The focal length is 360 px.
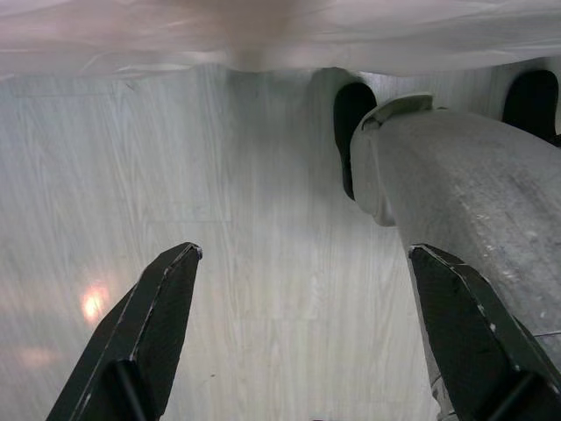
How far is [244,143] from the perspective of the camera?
594 millimetres

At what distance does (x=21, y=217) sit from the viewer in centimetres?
68.7

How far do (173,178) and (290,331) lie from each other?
384mm

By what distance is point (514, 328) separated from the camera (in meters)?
0.07

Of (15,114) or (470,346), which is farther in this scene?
(15,114)

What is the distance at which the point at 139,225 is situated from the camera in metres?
0.67

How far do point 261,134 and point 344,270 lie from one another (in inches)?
11.63

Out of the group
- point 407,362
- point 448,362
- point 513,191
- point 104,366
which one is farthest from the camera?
point 407,362

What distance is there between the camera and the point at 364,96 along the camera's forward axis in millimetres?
539

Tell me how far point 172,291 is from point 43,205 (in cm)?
72.1

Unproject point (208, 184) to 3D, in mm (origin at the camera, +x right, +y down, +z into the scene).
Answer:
(-127, -42, 626)

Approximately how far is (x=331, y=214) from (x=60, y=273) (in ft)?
1.86

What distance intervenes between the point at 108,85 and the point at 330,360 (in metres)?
0.67

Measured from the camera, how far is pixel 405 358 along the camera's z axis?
2.444ft

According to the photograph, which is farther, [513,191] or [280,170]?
[280,170]

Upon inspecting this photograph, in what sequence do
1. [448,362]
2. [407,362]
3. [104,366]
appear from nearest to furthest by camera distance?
[104,366]
[448,362]
[407,362]

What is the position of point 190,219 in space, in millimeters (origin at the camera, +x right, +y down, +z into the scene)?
(-165, 20, 653)

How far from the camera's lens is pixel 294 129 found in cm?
58.1

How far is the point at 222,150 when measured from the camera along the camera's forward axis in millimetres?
600

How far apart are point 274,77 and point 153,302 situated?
0.53 metres

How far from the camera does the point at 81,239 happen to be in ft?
2.26

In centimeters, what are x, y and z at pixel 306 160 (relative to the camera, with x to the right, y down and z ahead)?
(4.2, -8.0, 60.0)

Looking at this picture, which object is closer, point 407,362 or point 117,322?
point 117,322
